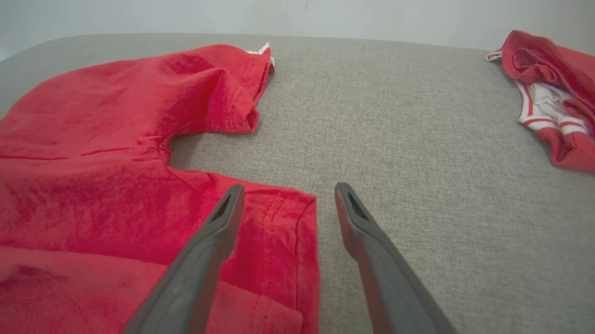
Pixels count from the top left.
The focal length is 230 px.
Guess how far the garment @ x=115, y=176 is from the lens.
12.0 centimeters.
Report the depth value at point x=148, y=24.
54.8 centimeters.
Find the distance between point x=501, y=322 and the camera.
9.9 centimeters.
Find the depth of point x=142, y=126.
14.4 centimeters.
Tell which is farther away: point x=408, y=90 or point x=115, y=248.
Point x=408, y=90.
